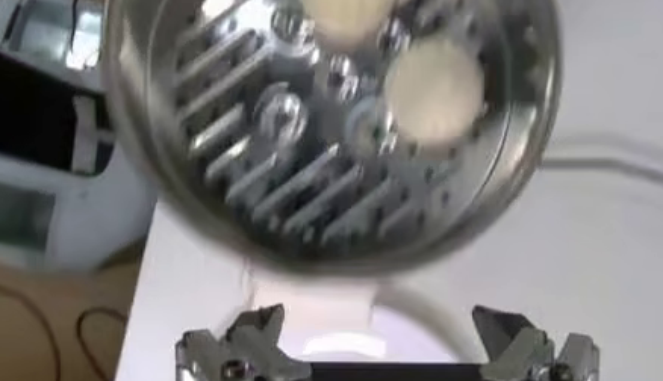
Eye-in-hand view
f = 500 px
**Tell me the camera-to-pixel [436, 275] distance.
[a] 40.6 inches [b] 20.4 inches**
[b]

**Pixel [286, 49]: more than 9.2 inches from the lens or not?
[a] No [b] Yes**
[b]

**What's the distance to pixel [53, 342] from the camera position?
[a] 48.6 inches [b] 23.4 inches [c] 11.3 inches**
[a]

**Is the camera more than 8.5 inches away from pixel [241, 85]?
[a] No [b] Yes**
[b]

